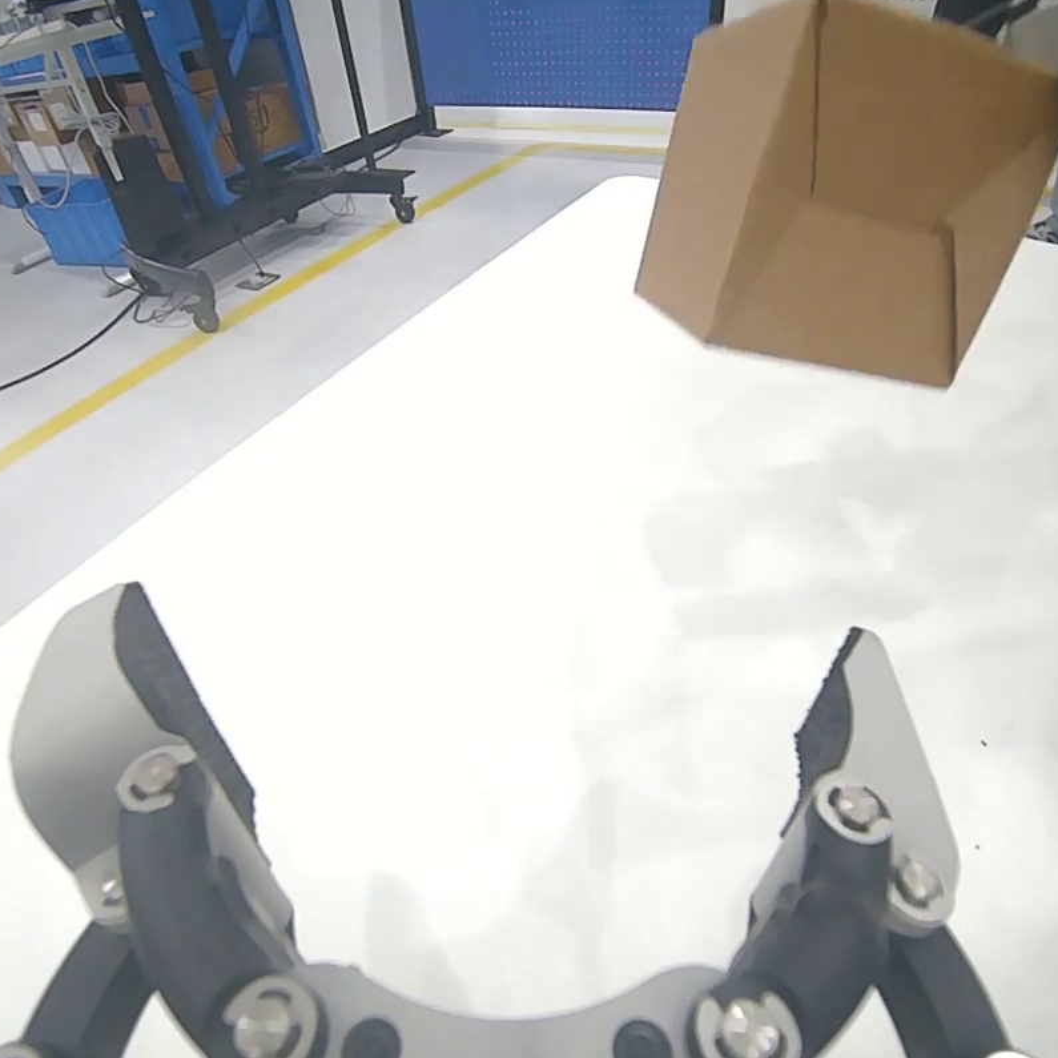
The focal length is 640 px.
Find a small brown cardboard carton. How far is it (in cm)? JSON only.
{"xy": [857, 160], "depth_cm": 15.3}
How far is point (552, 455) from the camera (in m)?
0.38
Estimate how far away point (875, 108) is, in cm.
14.6
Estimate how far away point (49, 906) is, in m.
0.22
